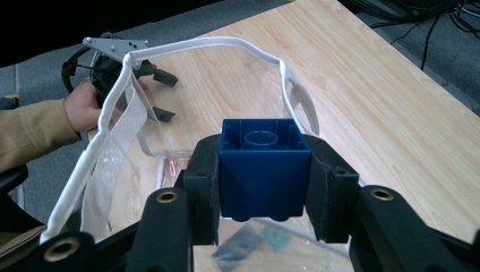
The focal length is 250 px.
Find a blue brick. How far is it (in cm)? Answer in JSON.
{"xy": [264, 164], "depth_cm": 8.9}
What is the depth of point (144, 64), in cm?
42.3
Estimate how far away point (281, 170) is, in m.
0.089
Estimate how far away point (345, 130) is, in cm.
40.4
